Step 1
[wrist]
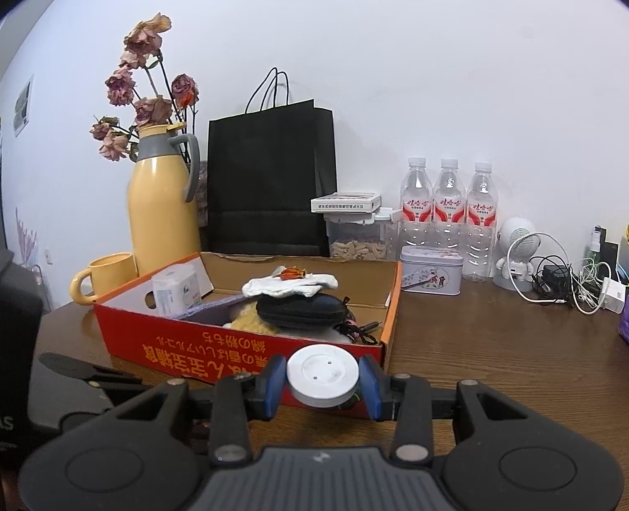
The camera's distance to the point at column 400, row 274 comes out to 35.1 cm.
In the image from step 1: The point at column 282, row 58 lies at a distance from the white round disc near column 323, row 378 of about 71.2 cm.
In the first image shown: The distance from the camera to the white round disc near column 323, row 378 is 12.1 cm.
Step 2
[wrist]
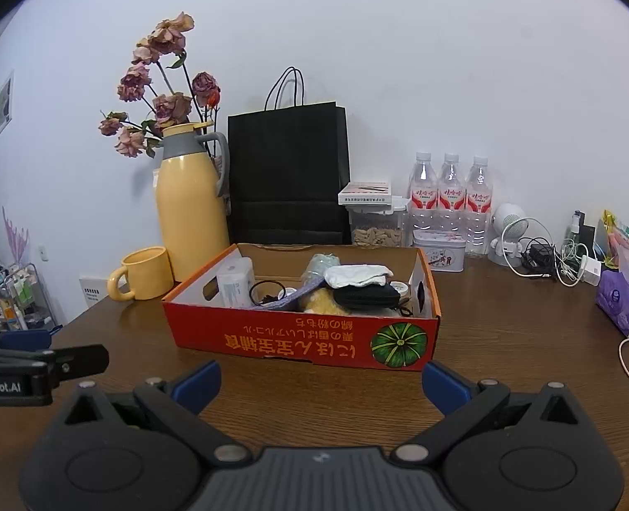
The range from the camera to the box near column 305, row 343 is 32.7 cm.
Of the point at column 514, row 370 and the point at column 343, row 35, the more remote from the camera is the point at column 343, row 35.
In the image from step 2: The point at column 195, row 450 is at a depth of 5.2 cm.
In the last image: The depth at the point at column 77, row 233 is 105.4 cm.
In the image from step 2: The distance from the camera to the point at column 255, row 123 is 61.9 cm.
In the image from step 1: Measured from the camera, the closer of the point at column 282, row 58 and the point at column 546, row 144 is the point at column 546, row 144.
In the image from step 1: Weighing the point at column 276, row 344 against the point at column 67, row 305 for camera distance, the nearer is the point at column 276, row 344.
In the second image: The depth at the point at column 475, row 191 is 59.1 cm.
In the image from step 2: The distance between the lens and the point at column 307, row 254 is 53.9 cm.
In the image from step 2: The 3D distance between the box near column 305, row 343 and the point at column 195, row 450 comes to 28.1 cm.
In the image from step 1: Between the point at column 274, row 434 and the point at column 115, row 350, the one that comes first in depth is the point at column 274, row 434.
